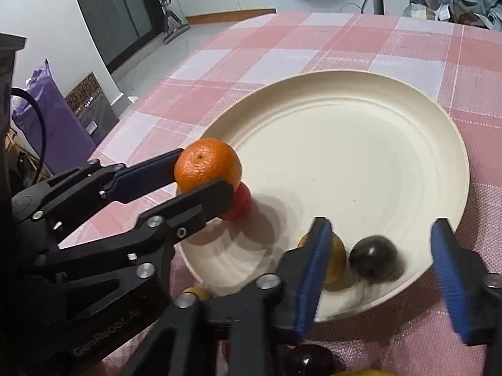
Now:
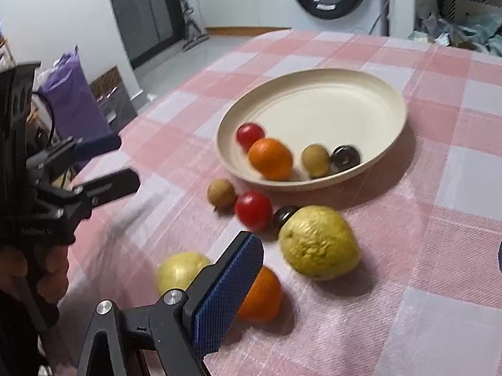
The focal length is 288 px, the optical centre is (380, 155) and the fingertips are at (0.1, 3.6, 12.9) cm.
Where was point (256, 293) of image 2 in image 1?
out of view
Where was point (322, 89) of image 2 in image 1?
[325, 103]
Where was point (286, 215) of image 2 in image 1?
[312, 362]
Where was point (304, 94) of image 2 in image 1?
[301, 111]
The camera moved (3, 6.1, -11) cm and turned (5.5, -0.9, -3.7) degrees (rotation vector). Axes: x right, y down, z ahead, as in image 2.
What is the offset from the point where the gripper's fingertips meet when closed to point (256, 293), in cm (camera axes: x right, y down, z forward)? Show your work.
In image 1: out of view, so can't triangulate
Estimated depth: about 14.6 cm
Right of the camera: about -7.4 cm
Down from the camera: about 8.3 cm
From the fingertips = (right, down, depth) - fingertips = (-7.4, 8.3, 14.6) - (0.1, 3.6, 12.9) = (-7.5, 4.7, 1.7) cm
Between the fingers? no
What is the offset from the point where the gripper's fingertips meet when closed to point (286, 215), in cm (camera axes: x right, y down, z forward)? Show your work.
In image 1: (312, 362)
Lens distortion: too large to triangulate
Estimated depth: about 20.2 cm
Right of the camera: about -7.0 cm
Down from the camera: about 4.5 cm
From the fingertips = (right, down, depth) - fingertips = (-7.0, 4.5, 20.2) - (0.1, 3.6, 12.9) = (-7.1, 0.9, 7.3) cm
Between the fingers? no
